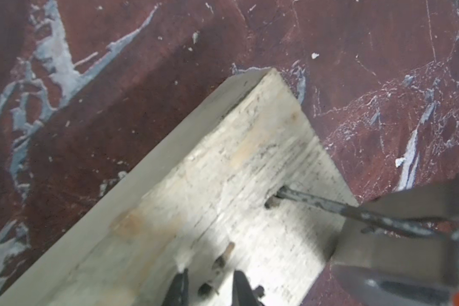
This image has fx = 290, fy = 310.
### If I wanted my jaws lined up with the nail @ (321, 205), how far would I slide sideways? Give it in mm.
right: 44 millimeters

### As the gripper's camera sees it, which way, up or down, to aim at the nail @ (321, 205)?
up

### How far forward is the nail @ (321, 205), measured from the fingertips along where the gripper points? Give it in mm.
23 millimeters

